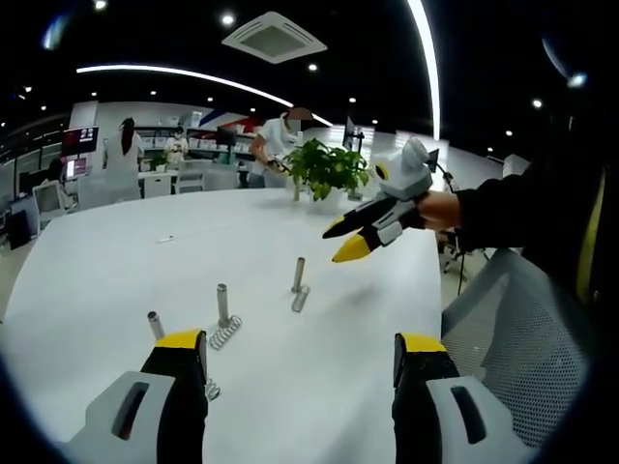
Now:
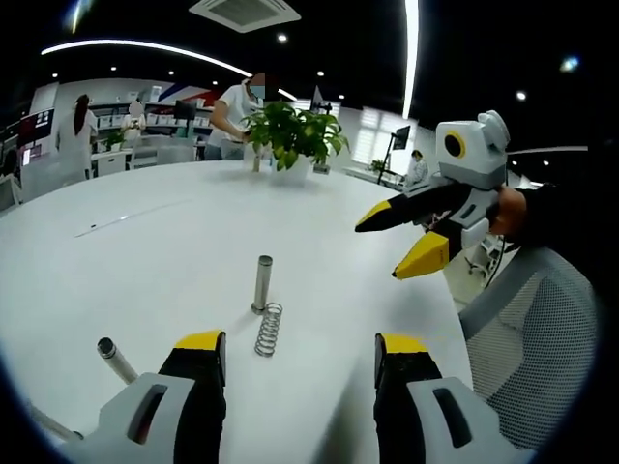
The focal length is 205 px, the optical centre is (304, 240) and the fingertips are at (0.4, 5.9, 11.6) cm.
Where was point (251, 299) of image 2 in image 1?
[291, 283]
